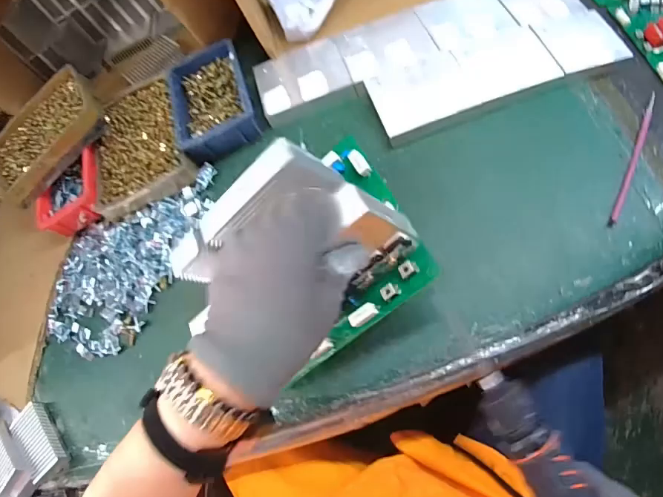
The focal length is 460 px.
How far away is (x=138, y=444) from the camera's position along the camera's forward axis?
0.268m

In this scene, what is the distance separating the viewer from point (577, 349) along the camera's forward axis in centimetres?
100.5

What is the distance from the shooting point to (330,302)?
0.967 feet

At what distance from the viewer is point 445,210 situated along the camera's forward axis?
44.4 centimetres

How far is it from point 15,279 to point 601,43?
2.771ft

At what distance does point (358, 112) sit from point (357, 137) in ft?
0.111

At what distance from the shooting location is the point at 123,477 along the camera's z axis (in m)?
0.260

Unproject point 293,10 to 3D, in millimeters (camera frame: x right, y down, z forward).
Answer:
(-51, -307, 532)

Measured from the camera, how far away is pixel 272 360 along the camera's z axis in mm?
275

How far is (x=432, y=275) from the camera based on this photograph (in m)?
0.348

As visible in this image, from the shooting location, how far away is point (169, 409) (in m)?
0.268

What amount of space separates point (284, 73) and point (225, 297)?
347mm

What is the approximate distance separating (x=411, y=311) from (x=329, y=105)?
256 millimetres

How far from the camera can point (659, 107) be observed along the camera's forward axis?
16.26 inches

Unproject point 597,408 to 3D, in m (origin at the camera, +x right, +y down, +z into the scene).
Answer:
(0.326, 0.200, 0.469)

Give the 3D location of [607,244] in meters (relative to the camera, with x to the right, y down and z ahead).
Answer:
(0.269, -0.003, 0.387)
